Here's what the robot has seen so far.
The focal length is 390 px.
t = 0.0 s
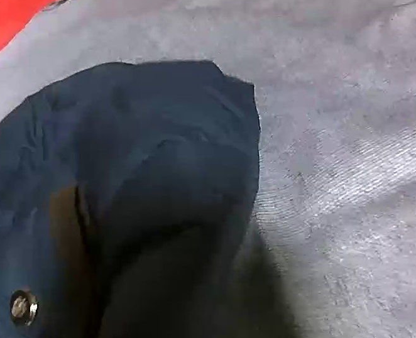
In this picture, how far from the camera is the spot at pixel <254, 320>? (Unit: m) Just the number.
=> 0.124
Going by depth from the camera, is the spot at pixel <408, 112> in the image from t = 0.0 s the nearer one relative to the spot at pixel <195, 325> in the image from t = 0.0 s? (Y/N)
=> N
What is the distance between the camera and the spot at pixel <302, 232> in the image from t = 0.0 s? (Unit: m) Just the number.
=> 0.139
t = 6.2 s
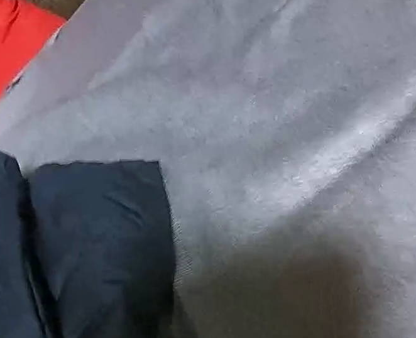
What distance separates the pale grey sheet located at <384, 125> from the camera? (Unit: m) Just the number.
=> 0.138
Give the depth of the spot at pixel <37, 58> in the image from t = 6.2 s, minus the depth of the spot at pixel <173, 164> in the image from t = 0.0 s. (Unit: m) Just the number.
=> 0.358
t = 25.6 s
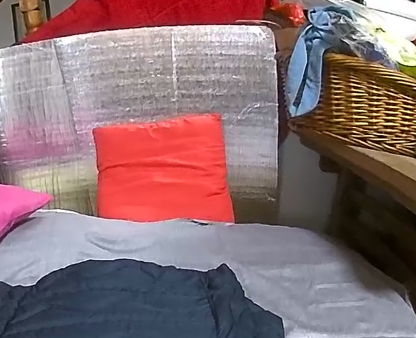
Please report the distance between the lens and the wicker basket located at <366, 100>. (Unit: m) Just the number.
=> 0.855
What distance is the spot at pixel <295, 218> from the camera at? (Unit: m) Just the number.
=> 1.373
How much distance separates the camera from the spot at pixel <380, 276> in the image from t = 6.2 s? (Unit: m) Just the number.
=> 0.113
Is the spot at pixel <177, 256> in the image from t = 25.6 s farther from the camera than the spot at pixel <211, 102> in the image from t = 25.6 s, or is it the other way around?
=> spot at pixel <211, 102> in the image from t = 25.6 s
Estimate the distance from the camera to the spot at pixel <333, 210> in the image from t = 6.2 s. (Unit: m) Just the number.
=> 0.136
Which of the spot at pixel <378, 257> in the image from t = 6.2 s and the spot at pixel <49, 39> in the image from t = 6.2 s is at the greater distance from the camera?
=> spot at pixel <49, 39> in the image from t = 6.2 s
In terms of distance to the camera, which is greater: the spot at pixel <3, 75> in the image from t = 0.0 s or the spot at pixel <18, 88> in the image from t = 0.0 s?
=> spot at pixel <3, 75> in the image from t = 0.0 s
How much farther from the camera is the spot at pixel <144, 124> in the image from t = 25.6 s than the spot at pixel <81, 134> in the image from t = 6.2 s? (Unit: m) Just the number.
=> 0.958
